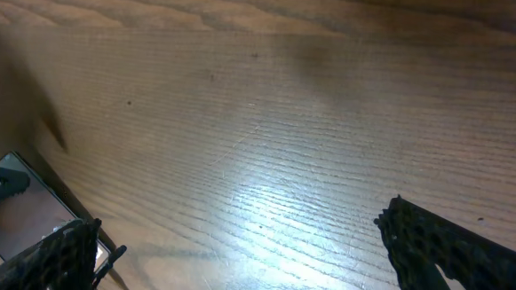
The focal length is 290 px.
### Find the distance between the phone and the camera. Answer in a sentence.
The distance between the lens and the phone is 30.9 cm.

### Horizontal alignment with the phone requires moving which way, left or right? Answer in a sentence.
The side of the gripper that the phone is on is the left.

